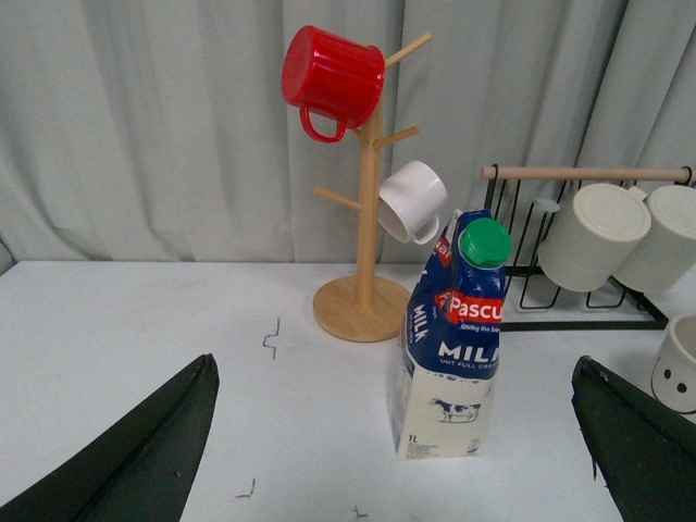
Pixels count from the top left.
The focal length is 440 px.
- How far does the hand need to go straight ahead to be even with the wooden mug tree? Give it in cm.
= 35.3
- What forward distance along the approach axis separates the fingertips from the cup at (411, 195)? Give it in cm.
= 36.3
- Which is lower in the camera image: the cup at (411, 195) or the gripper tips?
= the gripper tips
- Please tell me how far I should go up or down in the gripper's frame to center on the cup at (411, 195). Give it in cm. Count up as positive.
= -9.5
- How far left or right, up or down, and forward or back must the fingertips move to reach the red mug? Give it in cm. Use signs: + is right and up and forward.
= (-2.1, 3.0, 30.8)
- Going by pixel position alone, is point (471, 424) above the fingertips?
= no
